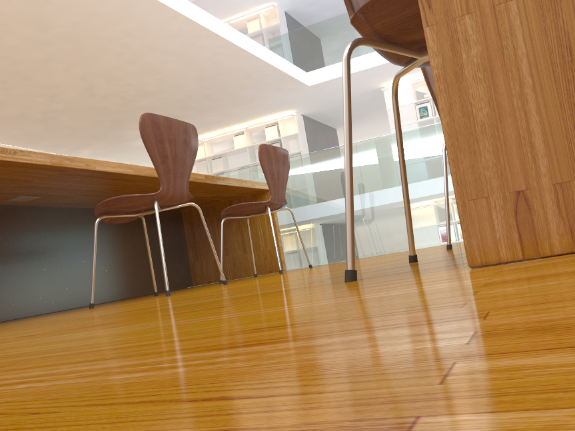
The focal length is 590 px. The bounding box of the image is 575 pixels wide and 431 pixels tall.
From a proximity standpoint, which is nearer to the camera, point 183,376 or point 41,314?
point 183,376

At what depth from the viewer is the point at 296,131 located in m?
11.0

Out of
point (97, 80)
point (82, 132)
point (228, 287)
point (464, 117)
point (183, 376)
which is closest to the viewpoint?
point (183, 376)

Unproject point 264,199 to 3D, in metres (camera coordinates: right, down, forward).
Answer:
(-0.16, -0.11, 4.02)

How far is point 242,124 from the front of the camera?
36.2 ft

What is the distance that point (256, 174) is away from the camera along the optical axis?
4.16m

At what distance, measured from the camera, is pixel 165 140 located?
230cm

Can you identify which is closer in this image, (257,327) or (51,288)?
(257,327)

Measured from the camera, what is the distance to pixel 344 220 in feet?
12.9

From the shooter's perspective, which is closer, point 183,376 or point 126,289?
point 183,376

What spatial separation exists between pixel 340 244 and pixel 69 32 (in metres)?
4.53

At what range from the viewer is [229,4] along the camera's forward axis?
10.6 m

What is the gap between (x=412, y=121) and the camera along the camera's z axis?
388 inches

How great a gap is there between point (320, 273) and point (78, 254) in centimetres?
210

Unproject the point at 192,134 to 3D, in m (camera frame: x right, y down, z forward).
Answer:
(-0.40, -0.34, 2.49)

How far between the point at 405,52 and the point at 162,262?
1.43 meters

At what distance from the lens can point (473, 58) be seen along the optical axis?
0.63 meters

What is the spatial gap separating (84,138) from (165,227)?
698cm

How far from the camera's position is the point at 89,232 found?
134 inches

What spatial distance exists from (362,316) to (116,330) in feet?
1.14

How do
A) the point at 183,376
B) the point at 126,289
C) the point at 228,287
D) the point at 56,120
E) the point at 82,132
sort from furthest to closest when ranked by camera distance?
1. the point at 82,132
2. the point at 56,120
3. the point at 126,289
4. the point at 228,287
5. the point at 183,376

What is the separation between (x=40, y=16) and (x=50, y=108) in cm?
267

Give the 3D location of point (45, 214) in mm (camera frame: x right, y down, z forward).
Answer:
(-1276, -3, 3133)
